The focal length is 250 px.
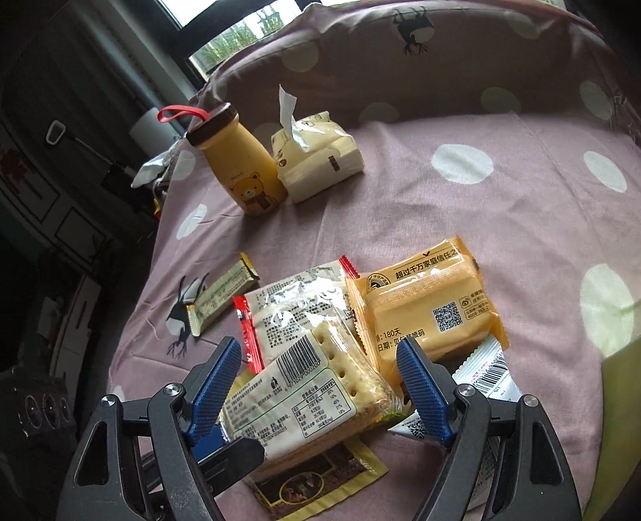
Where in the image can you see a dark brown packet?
[317,481]

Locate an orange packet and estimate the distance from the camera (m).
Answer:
[433,305], 0.122 m

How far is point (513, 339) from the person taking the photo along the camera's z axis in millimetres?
112

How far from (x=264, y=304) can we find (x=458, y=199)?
181mm

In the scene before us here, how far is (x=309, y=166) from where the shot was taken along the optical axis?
0.770 ft

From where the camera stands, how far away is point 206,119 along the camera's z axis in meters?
0.203

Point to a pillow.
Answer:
[441, 60]

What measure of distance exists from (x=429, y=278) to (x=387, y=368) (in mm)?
56

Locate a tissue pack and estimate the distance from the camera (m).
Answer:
(317, 156), 0.229 m

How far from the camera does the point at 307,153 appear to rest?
0.228 metres

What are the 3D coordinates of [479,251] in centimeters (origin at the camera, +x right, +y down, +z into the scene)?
(11.7, -1.6, 15.1)

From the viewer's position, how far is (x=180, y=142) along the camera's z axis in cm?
46.7

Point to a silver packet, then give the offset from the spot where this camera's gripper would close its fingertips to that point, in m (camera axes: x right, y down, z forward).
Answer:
[485,373], offset (0.078, 0.011, -0.038)

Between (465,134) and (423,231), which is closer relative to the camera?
(423,231)

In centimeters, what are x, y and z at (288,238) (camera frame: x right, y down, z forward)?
(-3.0, -3.6, 24.5)

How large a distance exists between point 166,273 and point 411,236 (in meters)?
0.316

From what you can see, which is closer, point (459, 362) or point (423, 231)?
point (459, 362)

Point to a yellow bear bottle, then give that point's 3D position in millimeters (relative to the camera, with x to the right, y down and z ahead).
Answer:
[236, 164], at (-88, -118, 238)

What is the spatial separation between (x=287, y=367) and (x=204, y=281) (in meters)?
0.184

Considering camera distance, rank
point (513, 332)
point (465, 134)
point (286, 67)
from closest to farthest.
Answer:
1. point (513, 332)
2. point (465, 134)
3. point (286, 67)

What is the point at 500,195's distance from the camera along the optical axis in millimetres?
163

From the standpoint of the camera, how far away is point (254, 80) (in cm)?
34.0

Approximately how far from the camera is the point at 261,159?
0.248m
